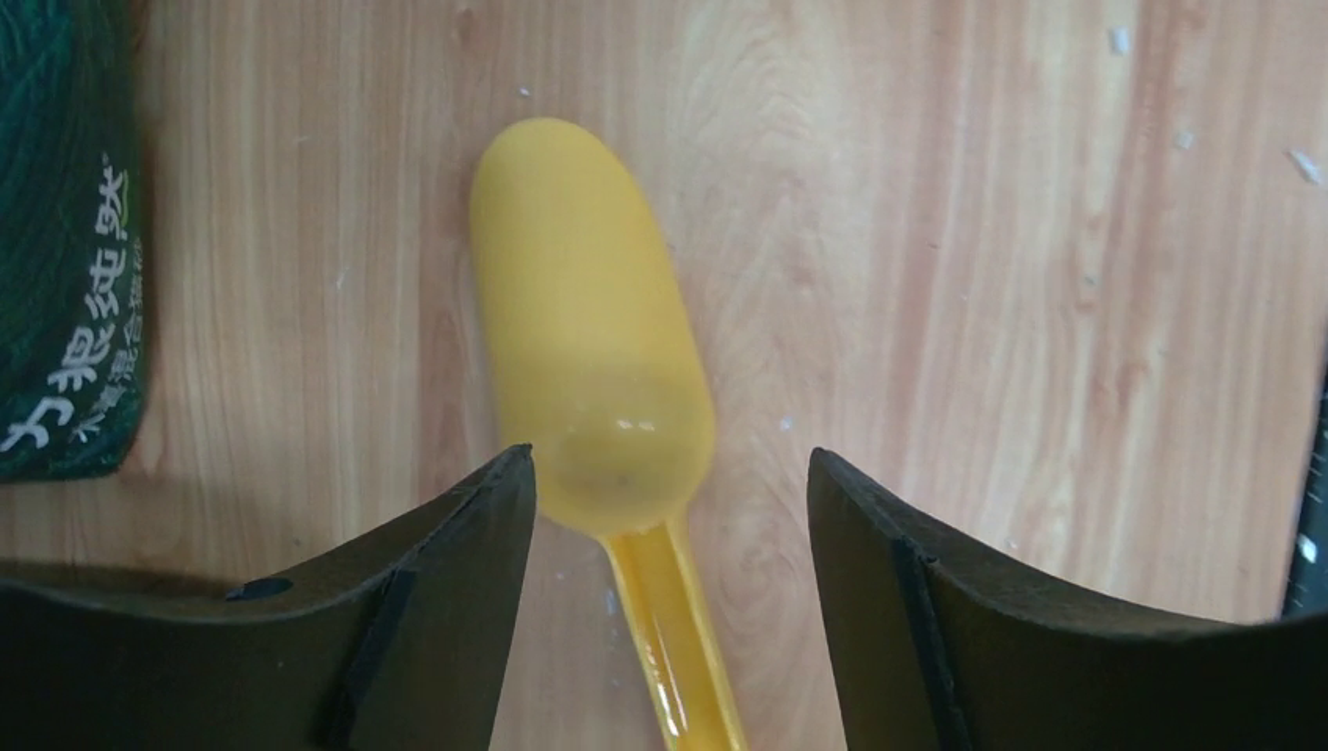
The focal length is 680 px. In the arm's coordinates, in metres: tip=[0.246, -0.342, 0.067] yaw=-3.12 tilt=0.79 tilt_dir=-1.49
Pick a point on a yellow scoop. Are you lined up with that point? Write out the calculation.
Yellow scoop: pixel (602, 395)
Where the gripper would land if it went straight down: (674, 443)
Offset right in the picture: about -0.018 m
Offset up in the picture: about 0.012 m
Picture right, in the arm's axes = (cos(yaw), sin(yaw)) = (cos(-3.12), sin(-3.12)) = (-1.000, -0.022)
Picture up, in the arm's axes = (-sin(yaw), cos(yaw)) = (0.022, -1.000)
Move = offset right * picture right + offset up * picture up = -0.018 * (-1.000, -0.022) + 0.012 * (0.022, -1.000) = (0.018, -0.012) m
Target = tip + move = (0.246, -0.342) + (0.018, -0.012) = (0.264, -0.354) m
Length of the move = sqrt(0.018^2 + (-0.012)^2) = 0.022 m
Lined up (within 0.02 m)? 0.022 >= 0.02, so no
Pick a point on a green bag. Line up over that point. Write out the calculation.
Green bag: pixel (71, 172)
Where the gripper would land if it went straight down: (674, 443)
Offset right in the picture: about -0.136 m
Offset up in the picture: about 0.063 m
Picture right, in the arm's axes = (cos(yaw), sin(yaw)) = (cos(-3.12), sin(-3.12)) = (-1.000, -0.022)
Picture up, in the arm's axes = (-sin(yaw), cos(yaw)) = (0.022, -1.000)
Move = offset right * picture right + offset up * picture up = -0.136 * (-1.000, -0.022) + 0.063 * (0.022, -1.000) = (0.137, -0.060) m
Target = tip + move = (0.246, -0.342) + (0.137, -0.060) = (0.383, -0.402) m
Length of the move = sqrt(0.137^2 + (-0.060)^2) = 0.150 m
Lined up before the move (within 0.02 m)? 0.150 >= 0.02, so no
